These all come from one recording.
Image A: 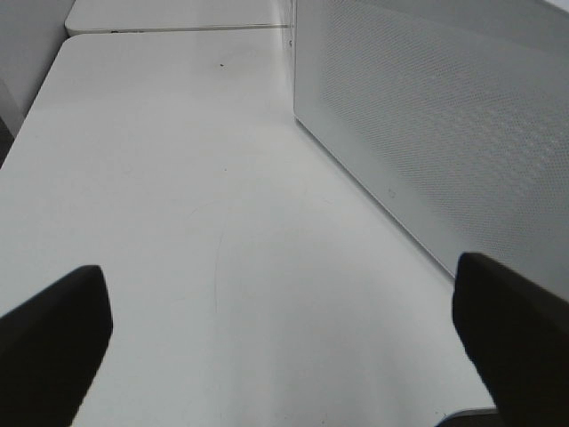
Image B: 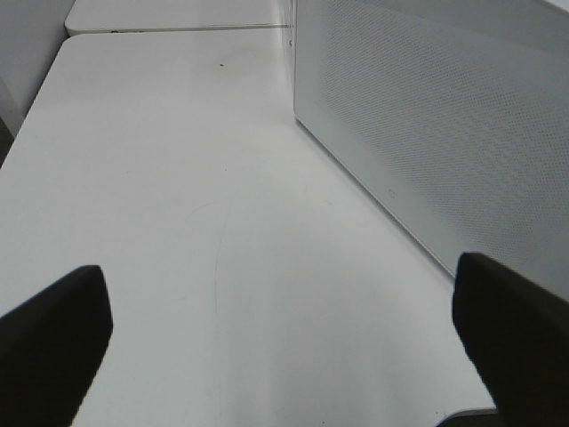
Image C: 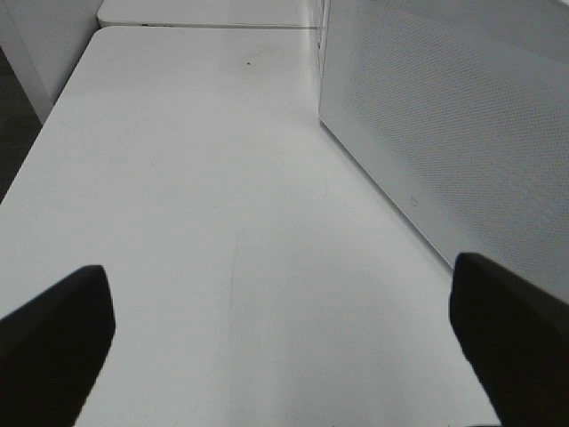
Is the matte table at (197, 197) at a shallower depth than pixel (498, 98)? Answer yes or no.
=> no
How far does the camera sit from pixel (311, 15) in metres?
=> roughly 0.746 m
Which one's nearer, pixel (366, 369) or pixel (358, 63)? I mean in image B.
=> pixel (366, 369)
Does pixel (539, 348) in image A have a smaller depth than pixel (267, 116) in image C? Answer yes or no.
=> yes
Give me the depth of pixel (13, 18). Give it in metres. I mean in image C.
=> roughly 0.508 m
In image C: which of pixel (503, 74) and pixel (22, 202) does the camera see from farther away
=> pixel (22, 202)
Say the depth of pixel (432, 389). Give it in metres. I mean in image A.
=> roughly 0.336 m
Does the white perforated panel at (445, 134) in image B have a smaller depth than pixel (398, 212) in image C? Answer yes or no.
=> yes
